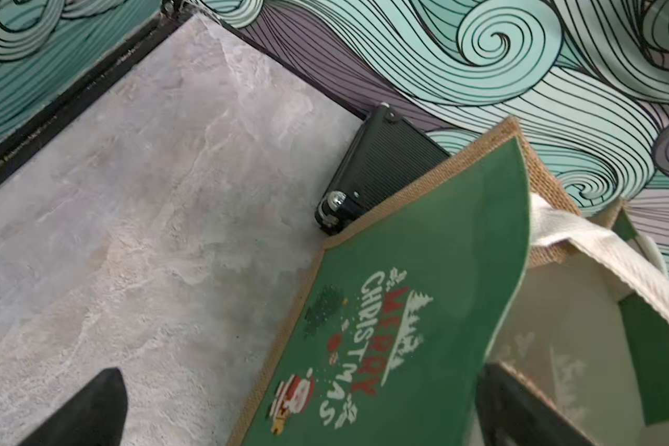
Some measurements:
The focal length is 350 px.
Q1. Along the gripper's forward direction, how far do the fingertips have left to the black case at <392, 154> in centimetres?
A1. 36.3 cm

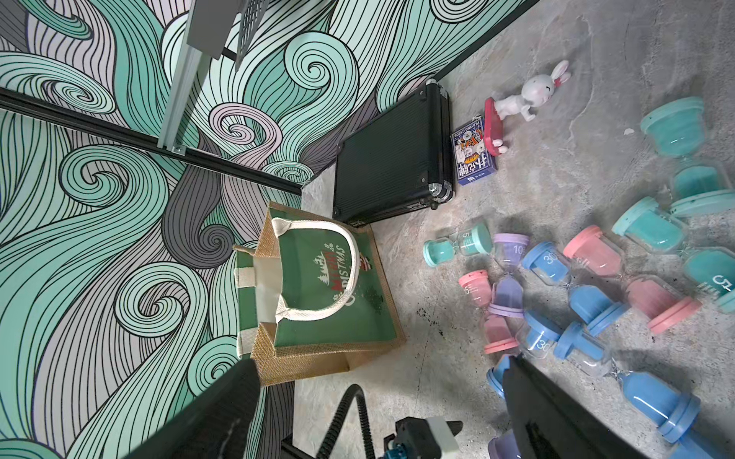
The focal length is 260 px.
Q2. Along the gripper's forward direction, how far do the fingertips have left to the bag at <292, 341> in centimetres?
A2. 18.9 cm

